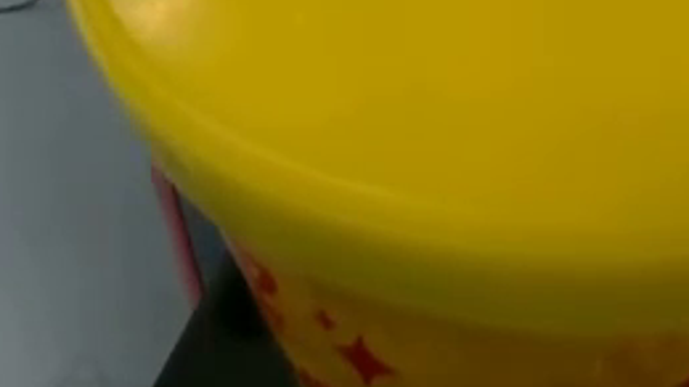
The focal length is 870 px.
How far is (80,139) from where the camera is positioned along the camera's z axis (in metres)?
1.351

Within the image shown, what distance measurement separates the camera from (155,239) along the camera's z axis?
1279 mm

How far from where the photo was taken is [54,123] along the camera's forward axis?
136.3cm

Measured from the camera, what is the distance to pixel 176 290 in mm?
1247

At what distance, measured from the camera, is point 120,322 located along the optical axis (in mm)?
1230

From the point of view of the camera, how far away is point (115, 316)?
4.050 feet
